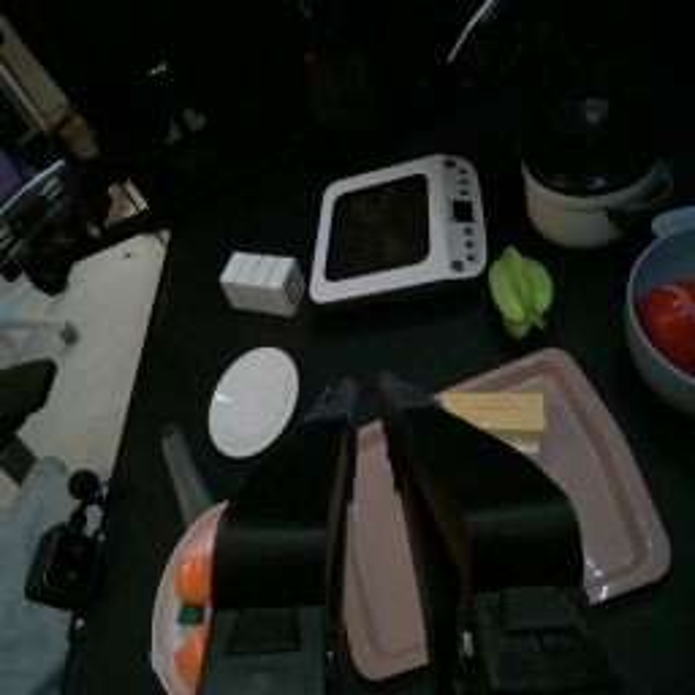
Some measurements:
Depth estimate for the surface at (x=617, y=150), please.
36.3 centimetres
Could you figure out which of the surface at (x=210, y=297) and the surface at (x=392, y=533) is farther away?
the surface at (x=210, y=297)
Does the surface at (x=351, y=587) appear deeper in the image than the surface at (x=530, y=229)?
no
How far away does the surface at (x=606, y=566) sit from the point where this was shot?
27.8 centimetres
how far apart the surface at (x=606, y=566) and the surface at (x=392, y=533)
14.7 centimetres
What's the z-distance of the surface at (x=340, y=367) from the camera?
42.9 centimetres
